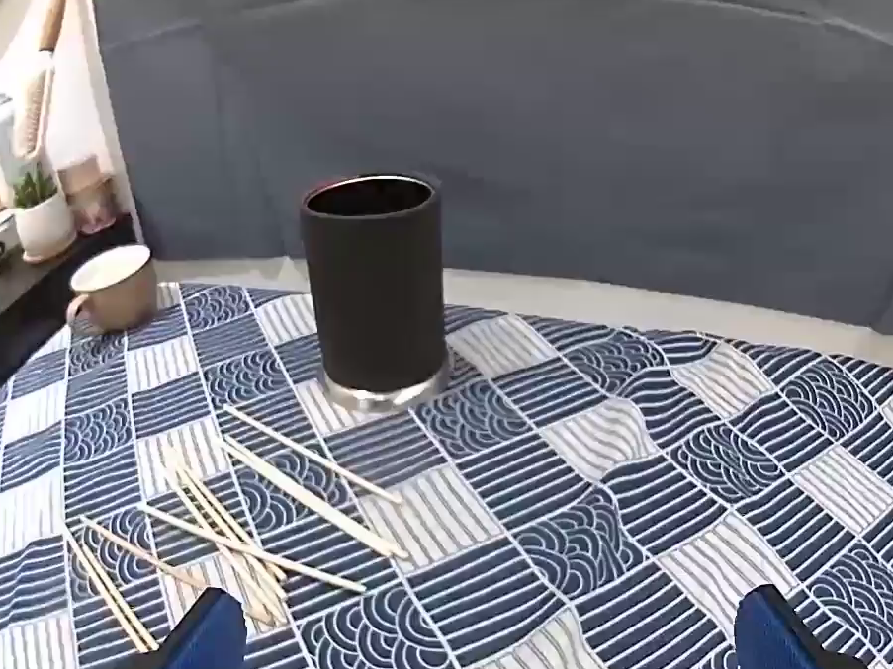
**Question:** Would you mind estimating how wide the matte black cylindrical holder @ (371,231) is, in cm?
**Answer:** around 10.1cm

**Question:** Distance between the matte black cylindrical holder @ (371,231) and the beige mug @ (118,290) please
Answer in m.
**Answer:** around 0.344m

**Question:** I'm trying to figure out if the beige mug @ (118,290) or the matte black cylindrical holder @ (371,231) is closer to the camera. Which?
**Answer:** the matte black cylindrical holder

